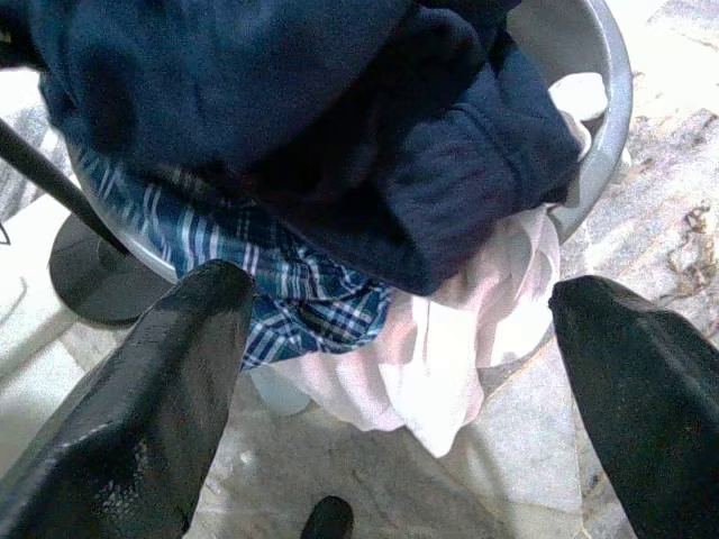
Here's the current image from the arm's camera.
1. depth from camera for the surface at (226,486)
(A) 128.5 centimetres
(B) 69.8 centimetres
(B) 69.8 centimetres
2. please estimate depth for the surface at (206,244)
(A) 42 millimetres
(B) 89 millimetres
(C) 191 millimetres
(C) 191 millimetres
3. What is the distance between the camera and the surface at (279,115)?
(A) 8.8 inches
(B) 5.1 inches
(B) 5.1 inches
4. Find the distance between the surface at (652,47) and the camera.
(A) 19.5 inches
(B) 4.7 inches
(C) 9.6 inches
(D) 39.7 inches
(D) 39.7 inches
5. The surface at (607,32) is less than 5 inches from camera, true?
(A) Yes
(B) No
(B) No
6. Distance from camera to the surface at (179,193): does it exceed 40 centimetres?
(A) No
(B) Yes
(A) No
